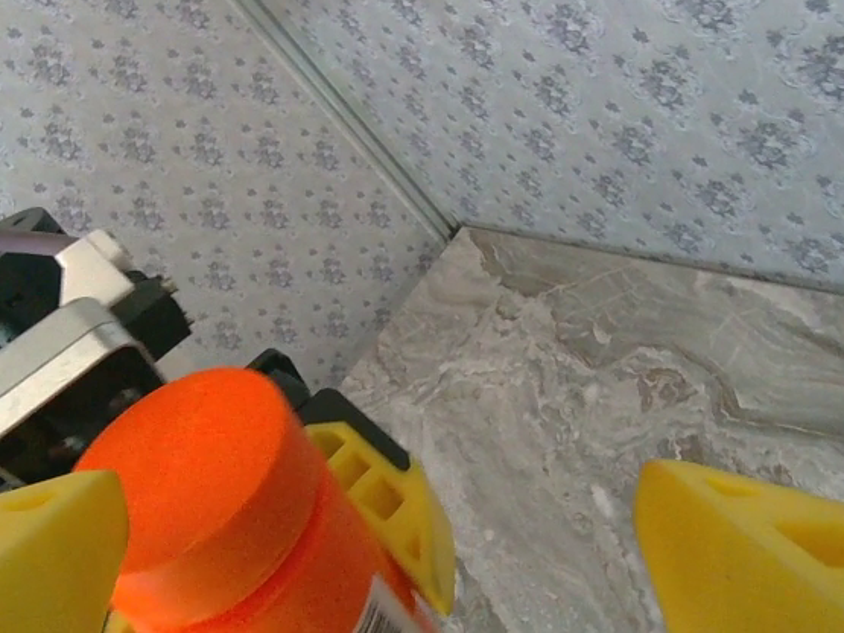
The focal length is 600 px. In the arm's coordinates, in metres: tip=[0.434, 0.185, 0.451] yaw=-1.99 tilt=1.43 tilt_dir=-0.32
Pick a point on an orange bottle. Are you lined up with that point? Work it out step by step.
Orange bottle: pixel (247, 542)
Spot straight below the gripper: below the picture
Offset right in the picture ≈ -0.030 m
Offset up in the picture ≈ 0.003 m
Picture right, in the arm's axes = (cos(yaw), sin(yaw)) = (cos(-1.99), sin(-1.99)) = (-0.407, -0.913)
Picture up, in the arm's axes = (-sin(yaw), cos(yaw)) = (0.913, -0.407)
Move = offset right · picture right + offset up · picture up = -0.030 · (-0.407, -0.913) + 0.003 · (0.913, -0.407) = (0.015, 0.026) m
Target = tip + move = (0.434, 0.185) + (0.015, 0.026) = (0.449, 0.211) m
Length of the move = √(0.015² + 0.026²) = 0.030 m
Lined up (within 0.02 m)? 0.030 ≥ 0.02, so no
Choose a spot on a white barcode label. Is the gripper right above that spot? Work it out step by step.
White barcode label: pixel (387, 603)
Spot straight below the gripper: below the picture
Offset right in the picture ≈ -0.034 m
Offset up in the picture ≈ 0.012 m
Picture right, in the arm's axes = (cos(yaw), sin(yaw)) = (cos(-1.99), sin(-1.99)) = (-0.407, -0.913)
Picture up, in the arm's axes = (-sin(yaw), cos(yaw)) = (0.913, -0.407)
Move = offset right · picture right + offset up · picture up = -0.034 · (-0.407, -0.913) + 0.012 · (0.913, -0.407) = (0.025, 0.026) m
Target = tip + move = (0.434, 0.185) + (0.025, 0.026) = (0.459, 0.211) m
Length of the move = √(0.025² + 0.026²) = 0.036 m
Lined up (within 0.02 m)? 0.036 ≥ 0.02, so no
